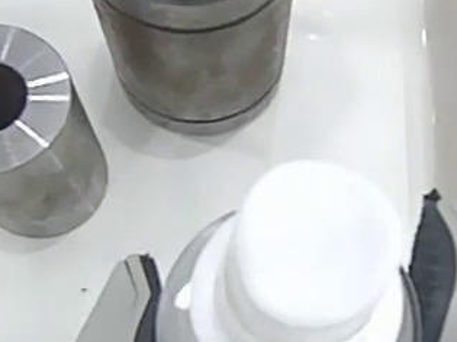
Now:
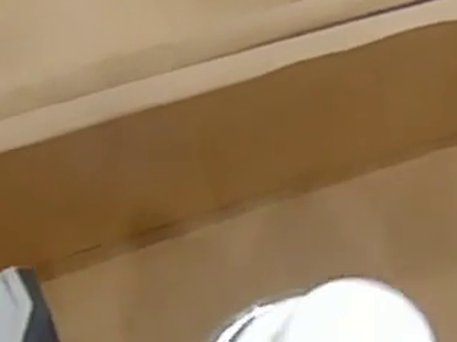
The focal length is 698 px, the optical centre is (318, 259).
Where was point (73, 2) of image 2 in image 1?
out of view
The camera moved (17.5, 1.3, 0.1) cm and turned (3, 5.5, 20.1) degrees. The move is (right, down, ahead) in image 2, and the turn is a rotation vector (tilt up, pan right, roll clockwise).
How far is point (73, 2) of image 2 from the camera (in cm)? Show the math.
In image 1: out of view, so can't triangulate
Depth by eye ≈ 23.8 cm
